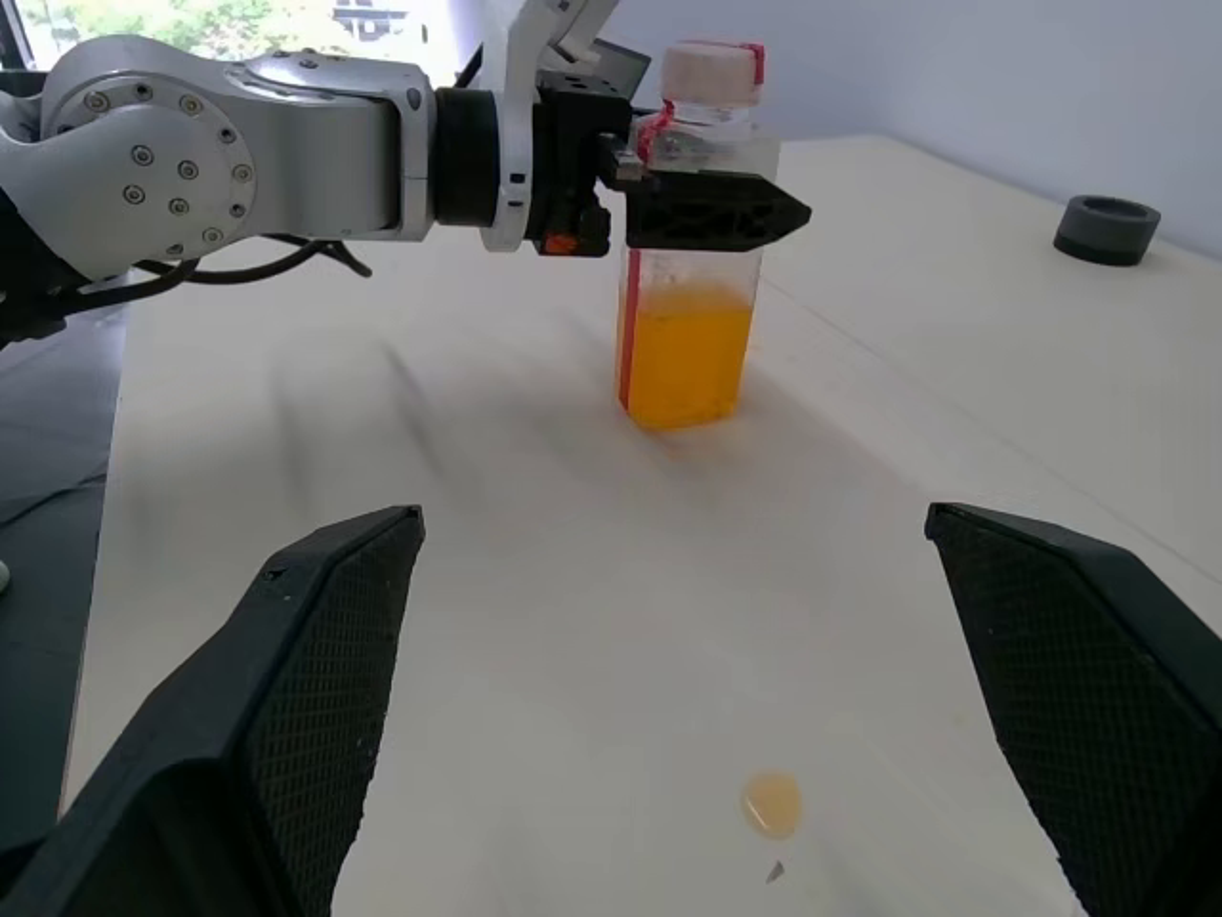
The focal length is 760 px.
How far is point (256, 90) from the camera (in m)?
0.237
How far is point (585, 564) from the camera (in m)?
0.273
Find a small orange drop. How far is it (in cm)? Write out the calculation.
Location: (772, 803)
Edge pixels: (770, 772), (770, 835)
Size in pixels = 835 - 772 = 63 px
Physical size ≈ 1.7 cm
Distance = focal length × physical size / size in pixels = 760 × 1.7 / 63 = 20.5 cm
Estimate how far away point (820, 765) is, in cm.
21.1
